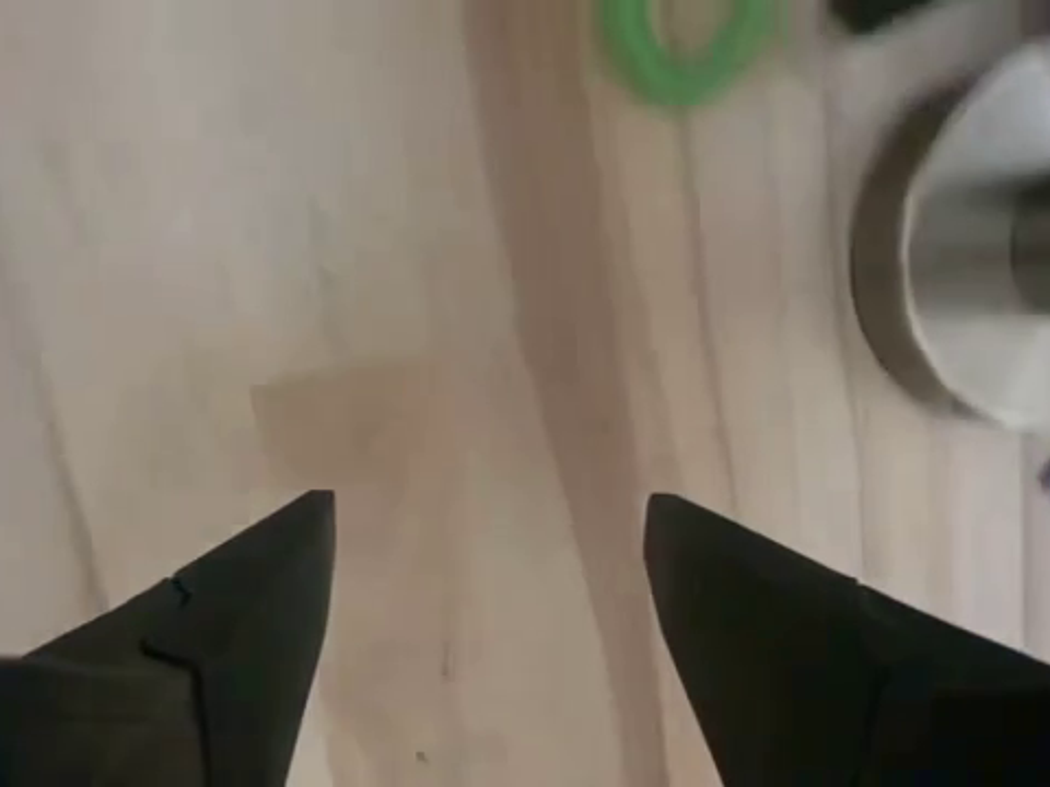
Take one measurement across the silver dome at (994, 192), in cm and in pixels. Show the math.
Real size ≈ 8.5 cm
Endpoints: (994, 66), (994, 420)
Size in pixels = 420 - 66 = 354 px
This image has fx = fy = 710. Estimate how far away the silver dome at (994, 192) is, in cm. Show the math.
Depth = focal length · real size / size in pixels = 710 · 8.5 / 354 = 17.0 cm
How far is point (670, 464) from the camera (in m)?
0.19
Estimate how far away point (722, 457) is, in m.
0.19
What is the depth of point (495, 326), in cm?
17.5
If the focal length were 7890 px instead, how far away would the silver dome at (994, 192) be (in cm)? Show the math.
Depth = focal length · real size / size in pixels = 7890 · 8.5 / 354 = 189.4 cm
